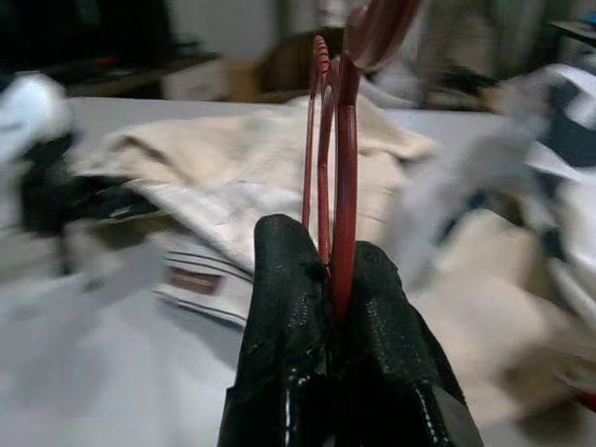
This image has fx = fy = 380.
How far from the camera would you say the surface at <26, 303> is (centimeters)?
approximately 28.0 centimeters
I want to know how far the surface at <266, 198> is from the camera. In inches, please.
approximately 11.5 inches
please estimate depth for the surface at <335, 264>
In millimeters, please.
approximately 72 millimeters
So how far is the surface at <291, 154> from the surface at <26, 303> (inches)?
approximately 9.7 inches
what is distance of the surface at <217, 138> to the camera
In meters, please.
approximately 0.467 meters
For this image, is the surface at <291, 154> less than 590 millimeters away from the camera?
yes
